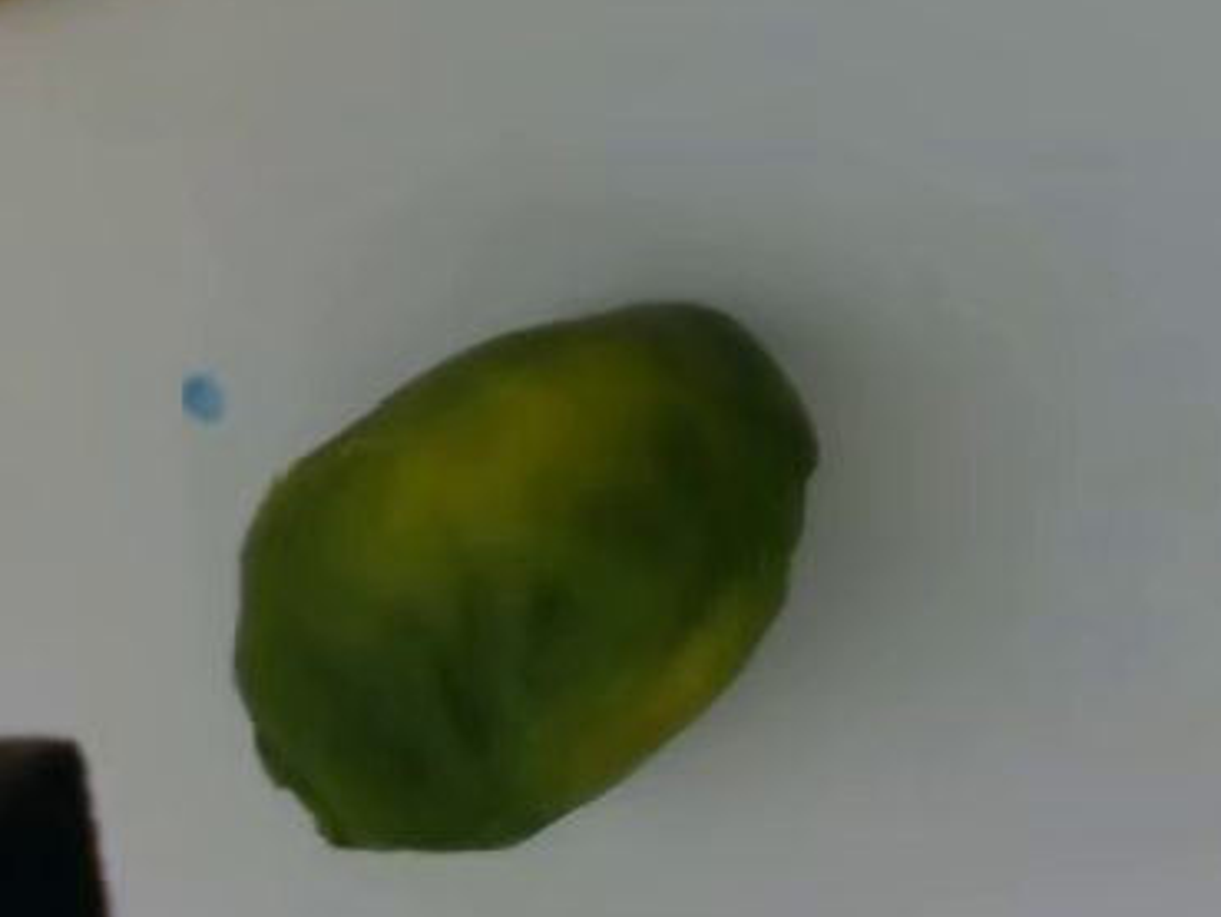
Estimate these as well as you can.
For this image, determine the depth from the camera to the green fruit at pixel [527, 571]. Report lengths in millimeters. About 252 mm
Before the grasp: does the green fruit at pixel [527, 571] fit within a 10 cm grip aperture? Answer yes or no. Yes
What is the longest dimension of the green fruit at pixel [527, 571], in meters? About 0.088 m
